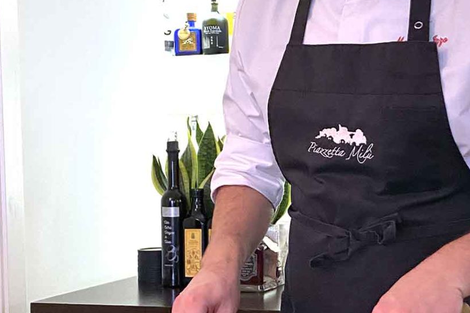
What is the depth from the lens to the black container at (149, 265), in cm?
271.7
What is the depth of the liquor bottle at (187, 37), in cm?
401.6
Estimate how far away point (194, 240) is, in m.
2.61
